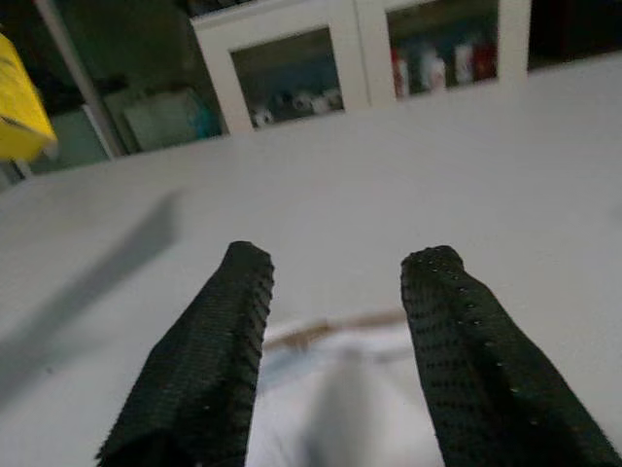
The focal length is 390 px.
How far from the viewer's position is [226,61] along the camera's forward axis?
3.004 ft

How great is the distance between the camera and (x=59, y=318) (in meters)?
0.271

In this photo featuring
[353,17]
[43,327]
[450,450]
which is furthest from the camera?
[353,17]

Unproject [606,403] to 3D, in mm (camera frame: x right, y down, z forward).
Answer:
(103, 61, 137)

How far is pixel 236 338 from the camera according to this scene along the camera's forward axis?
0.212ft

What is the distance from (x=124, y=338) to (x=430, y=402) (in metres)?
0.203

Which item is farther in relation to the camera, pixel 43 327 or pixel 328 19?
pixel 328 19

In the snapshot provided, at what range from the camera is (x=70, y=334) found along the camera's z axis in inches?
9.92

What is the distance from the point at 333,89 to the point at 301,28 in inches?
6.55

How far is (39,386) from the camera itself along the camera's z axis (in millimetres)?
216

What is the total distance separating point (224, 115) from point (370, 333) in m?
0.888

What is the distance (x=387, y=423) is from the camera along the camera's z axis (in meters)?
0.149

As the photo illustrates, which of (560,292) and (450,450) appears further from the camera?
(560,292)

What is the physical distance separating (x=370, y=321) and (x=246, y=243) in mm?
98

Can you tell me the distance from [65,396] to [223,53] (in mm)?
865

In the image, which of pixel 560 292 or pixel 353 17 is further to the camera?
pixel 353 17

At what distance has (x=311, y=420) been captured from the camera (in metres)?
0.158

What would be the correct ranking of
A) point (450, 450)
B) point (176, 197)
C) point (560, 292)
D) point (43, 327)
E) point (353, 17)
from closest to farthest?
1. point (450, 450)
2. point (560, 292)
3. point (43, 327)
4. point (176, 197)
5. point (353, 17)

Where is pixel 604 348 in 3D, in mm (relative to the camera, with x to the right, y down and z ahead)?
(116, 47, 156)

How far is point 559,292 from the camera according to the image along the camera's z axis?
0.186 meters

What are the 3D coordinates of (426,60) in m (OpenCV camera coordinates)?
(0.278, -0.409, 0.950)

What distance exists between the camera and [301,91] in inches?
39.54

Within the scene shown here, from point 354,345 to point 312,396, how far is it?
0.096 feet
